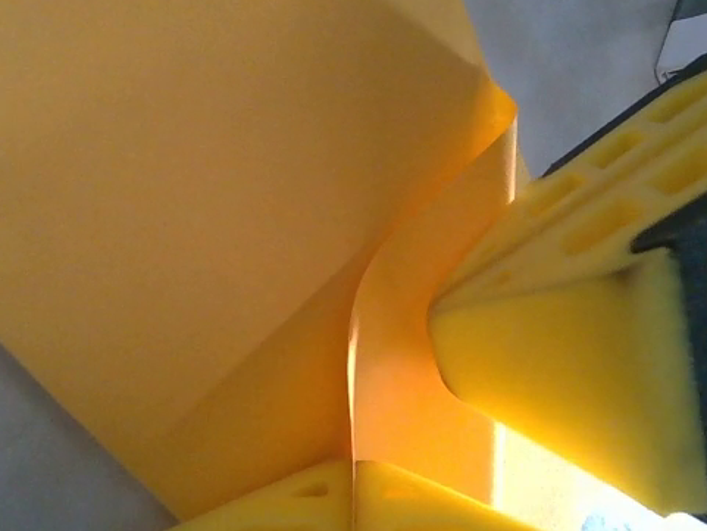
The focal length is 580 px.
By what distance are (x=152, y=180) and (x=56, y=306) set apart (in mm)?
20

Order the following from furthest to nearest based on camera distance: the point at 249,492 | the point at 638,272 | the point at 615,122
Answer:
the point at 615,122 > the point at 249,492 > the point at 638,272

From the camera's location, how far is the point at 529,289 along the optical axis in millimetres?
72

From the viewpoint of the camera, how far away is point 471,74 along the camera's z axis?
0.115 m

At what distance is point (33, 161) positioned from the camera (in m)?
0.066

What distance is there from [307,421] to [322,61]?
0.057 metres

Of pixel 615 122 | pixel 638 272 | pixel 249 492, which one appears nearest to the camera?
pixel 638 272

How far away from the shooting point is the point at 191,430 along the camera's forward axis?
0.259 feet

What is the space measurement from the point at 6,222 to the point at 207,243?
0.081ft

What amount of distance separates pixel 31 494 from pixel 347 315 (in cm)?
5.1

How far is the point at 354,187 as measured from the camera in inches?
3.81

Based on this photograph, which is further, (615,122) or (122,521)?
(615,122)

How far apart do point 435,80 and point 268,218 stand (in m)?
0.046

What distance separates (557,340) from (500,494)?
0.066 meters

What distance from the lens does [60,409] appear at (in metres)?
0.068

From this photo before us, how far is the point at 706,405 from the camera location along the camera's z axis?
6.2cm

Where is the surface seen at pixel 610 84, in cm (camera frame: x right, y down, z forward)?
(6.7, -4.7, 15.2)

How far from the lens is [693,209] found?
61 mm

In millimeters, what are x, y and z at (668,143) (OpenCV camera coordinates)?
(44, -17, 81)

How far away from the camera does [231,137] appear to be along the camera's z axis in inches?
3.23

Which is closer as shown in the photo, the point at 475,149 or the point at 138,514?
the point at 138,514

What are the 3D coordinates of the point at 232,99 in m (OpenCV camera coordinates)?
(-0.017, -0.023, 0.082)

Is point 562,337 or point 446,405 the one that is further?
point 446,405
